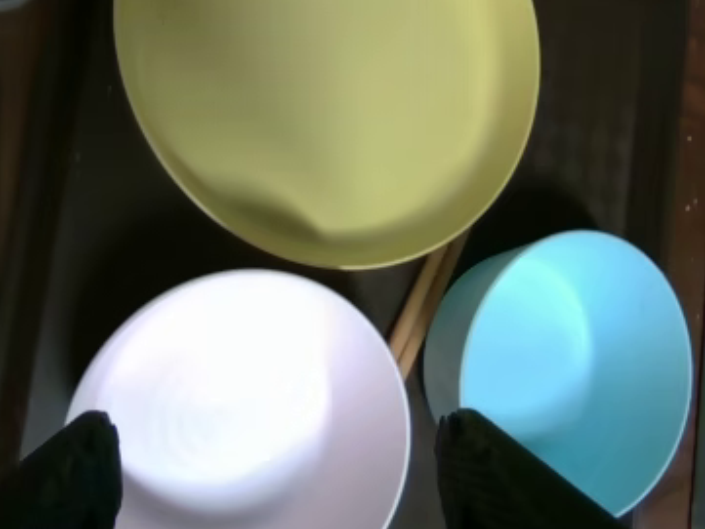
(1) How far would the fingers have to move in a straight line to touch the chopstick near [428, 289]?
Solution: Around 0.200 m to the chopstick near [428, 289].
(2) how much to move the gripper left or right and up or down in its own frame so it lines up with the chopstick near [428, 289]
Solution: Move the gripper 0.069 m right and 0.081 m down.
